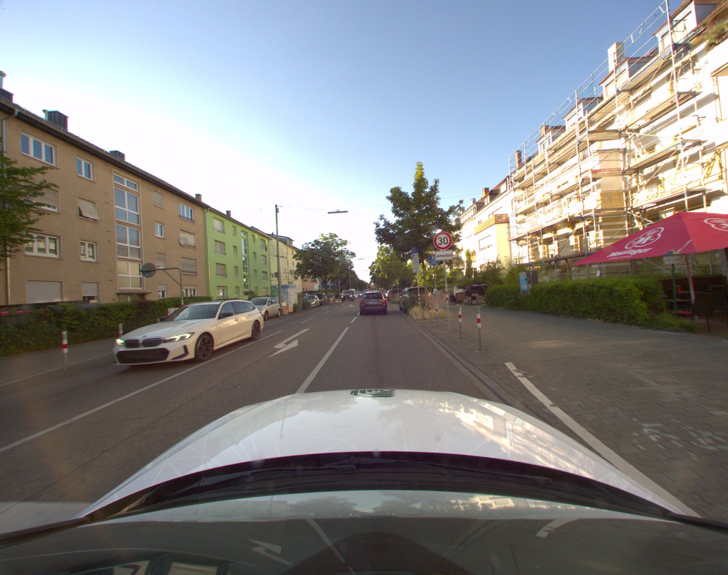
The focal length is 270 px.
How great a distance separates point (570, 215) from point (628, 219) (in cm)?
273

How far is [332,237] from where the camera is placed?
4025 cm

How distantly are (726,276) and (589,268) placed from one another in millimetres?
4434

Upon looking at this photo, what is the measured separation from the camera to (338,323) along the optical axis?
1318 centimetres

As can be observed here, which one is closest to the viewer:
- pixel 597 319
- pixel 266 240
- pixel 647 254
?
pixel 647 254

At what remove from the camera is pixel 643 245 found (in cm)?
792

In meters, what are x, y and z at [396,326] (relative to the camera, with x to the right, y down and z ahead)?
(1.07, 1.60, 10.74)

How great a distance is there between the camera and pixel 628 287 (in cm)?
697

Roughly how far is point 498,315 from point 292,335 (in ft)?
29.1

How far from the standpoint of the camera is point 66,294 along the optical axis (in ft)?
54.6

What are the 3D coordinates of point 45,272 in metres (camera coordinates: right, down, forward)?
(-18.63, -0.74, 15.70)

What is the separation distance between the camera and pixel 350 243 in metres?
42.0

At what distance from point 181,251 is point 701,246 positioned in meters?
33.4

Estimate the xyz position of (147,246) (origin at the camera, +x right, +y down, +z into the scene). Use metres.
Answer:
(-18.63, -3.28, 22.87)

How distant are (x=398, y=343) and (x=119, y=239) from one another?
24.3m

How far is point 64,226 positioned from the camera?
16.8m

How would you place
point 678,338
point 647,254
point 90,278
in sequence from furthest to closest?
point 90,278, point 647,254, point 678,338

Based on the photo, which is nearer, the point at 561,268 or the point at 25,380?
the point at 25,380

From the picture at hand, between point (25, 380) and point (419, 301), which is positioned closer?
point (25, 380)

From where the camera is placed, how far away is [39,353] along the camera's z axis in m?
8.97

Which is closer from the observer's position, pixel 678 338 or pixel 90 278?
pixel 678 338

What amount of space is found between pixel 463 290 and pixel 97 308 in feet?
68.9

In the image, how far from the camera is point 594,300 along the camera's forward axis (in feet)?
27.1
